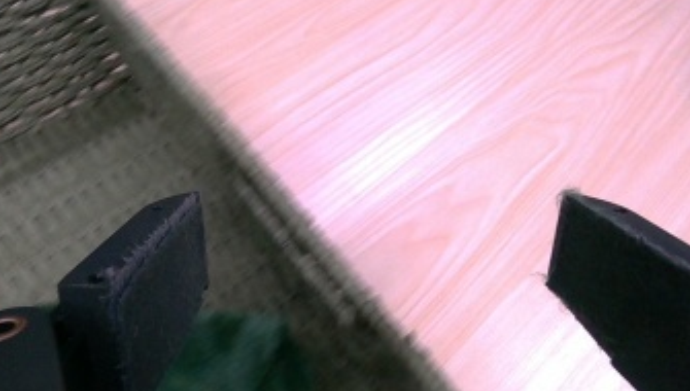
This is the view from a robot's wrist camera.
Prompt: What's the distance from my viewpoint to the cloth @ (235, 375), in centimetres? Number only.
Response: 22

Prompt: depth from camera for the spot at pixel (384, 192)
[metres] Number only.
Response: 0.29

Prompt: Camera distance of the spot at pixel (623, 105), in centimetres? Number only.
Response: 34

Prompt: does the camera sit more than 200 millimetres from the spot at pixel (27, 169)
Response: Yes.

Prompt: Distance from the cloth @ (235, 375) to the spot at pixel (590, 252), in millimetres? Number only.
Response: 189

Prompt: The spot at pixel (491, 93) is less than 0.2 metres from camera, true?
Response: No.

